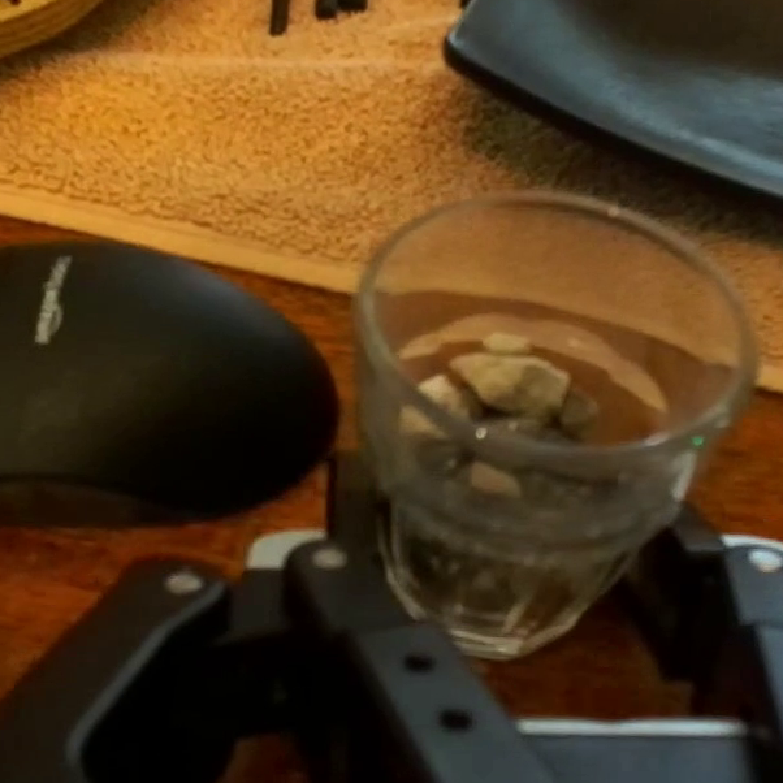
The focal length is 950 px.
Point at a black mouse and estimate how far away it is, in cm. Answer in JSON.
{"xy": [65, 383], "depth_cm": 15.9}
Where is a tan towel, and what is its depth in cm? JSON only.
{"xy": [204, 138], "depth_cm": 24.6}
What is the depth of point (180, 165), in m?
0.239
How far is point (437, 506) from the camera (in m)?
0.130
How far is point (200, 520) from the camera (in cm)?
17.4
